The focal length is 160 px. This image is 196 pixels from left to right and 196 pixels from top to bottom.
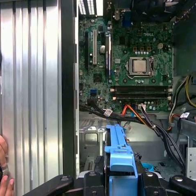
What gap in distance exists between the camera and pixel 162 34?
1.352 ft

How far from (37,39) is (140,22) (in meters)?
0.275

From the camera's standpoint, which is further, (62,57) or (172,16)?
(172,16)

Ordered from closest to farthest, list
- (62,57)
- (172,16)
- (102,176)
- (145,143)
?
(102,176) < (62,57) < (172,16) < (145,143)

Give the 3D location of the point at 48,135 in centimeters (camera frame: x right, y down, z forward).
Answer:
(-13.3, 10.1, 44.4)

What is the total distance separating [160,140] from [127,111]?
0.140 meters

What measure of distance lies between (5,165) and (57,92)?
0.238m

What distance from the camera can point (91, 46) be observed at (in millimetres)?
414

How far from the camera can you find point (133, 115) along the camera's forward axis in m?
0.377

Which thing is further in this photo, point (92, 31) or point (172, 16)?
point (92, 31)

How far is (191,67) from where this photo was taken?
33.3 centimetres

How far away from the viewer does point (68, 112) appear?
26.6 centimetres

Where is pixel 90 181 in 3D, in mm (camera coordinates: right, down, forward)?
(-5, 52, 100)

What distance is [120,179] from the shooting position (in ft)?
0.376

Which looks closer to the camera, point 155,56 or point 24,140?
point 155,56

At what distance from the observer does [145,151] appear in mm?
437

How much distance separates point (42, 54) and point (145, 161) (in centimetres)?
40.4

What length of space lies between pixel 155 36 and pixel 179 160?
1.002 feet

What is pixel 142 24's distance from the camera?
41.3 cm

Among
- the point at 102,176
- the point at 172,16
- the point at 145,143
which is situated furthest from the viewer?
the point at 145,143

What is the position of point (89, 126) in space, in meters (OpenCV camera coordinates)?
(-0.015, 0.055, 0.314)

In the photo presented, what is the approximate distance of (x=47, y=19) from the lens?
0.438 m

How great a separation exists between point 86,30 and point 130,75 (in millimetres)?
162
